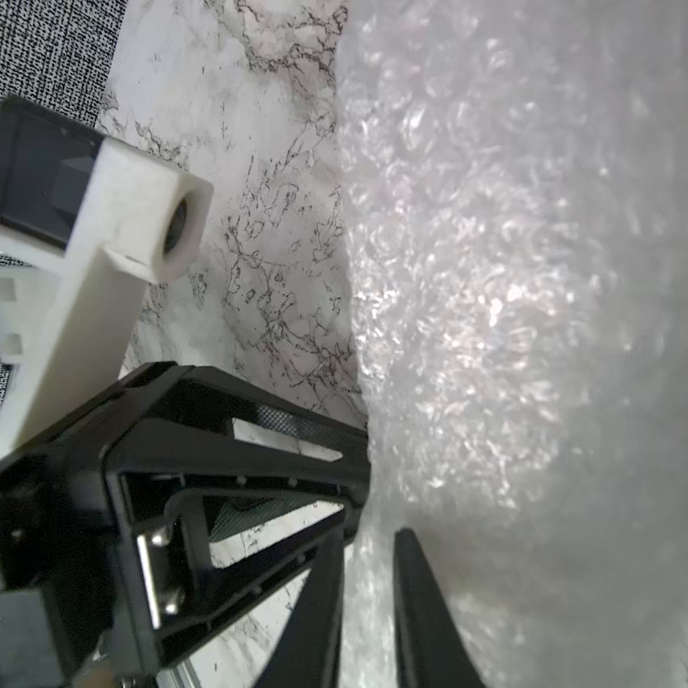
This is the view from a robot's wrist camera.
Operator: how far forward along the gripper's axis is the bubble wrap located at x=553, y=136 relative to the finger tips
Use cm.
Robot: 1.4
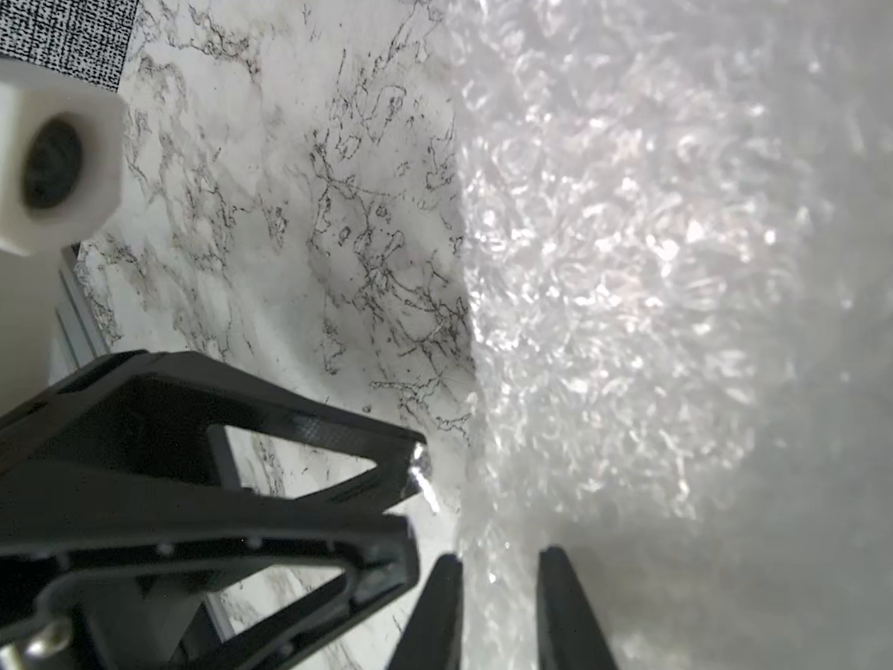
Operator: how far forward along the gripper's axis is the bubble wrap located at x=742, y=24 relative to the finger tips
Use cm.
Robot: 1.3
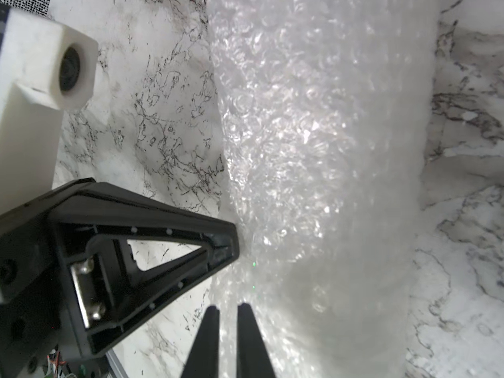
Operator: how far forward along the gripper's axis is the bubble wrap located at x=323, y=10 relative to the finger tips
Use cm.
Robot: 3.9
